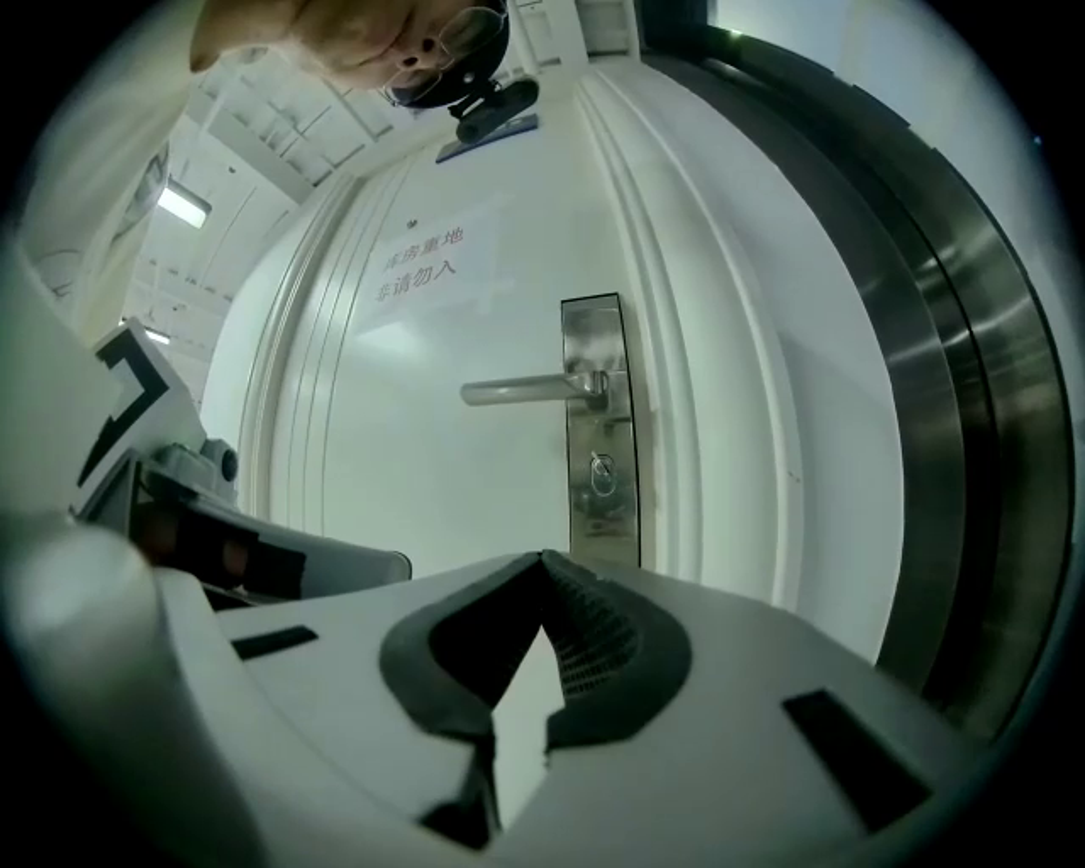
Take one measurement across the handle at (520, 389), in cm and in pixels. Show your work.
True span: about 12.7 cm
Edges: (461, 393), (605, 384)
Apparent span = sqrt((605 - 461)^2 + (393 - 384)^2) = 144 px
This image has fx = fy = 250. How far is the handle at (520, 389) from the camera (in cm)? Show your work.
Depth = focal length * true span / apparent span = 250 * 12.7 / 144 = 22.0 cm
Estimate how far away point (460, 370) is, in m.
0.318
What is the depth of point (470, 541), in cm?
27.3
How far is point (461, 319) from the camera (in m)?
0.333
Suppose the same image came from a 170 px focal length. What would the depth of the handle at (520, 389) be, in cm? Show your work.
Depth = focal length * true span / apparent span = 170 * 12.7 / 144 = 15.0 cm
